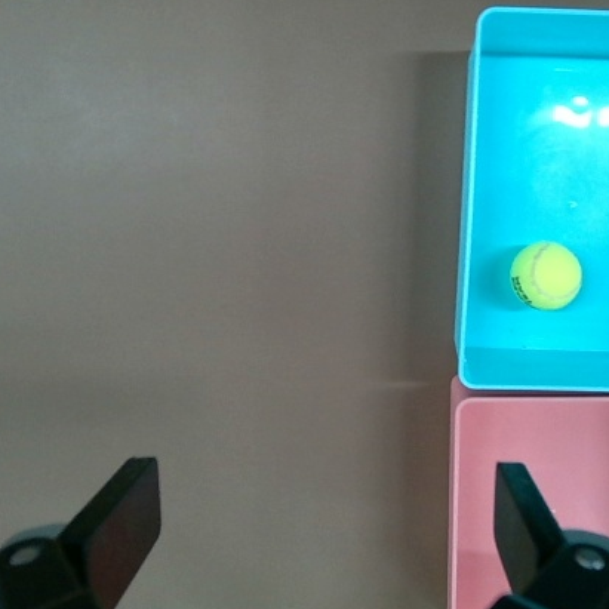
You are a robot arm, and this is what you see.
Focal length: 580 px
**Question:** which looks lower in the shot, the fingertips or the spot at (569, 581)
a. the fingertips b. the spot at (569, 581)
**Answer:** b

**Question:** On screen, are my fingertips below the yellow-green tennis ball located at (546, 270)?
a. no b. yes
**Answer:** b

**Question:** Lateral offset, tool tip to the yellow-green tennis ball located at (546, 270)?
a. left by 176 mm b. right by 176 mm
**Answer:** b

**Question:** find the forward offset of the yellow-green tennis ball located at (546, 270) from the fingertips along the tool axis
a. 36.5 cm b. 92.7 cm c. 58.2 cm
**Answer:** a

